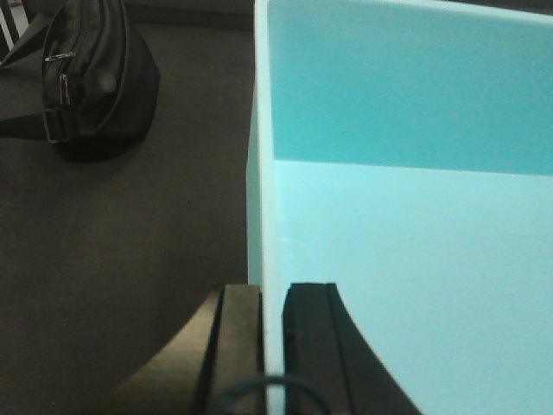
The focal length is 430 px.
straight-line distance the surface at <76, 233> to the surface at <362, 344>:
549 millimetres.
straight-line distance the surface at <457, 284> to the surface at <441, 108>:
91 millimetres.
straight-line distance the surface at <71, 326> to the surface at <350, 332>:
466 millimetres.
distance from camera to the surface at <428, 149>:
242 millimetres.
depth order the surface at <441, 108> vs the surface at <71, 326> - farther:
The surface at <71, 326>.
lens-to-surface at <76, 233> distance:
565 millimetres.
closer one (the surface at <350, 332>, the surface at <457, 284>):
The surface at <350, 332>.
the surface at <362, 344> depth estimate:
86 millimetres.
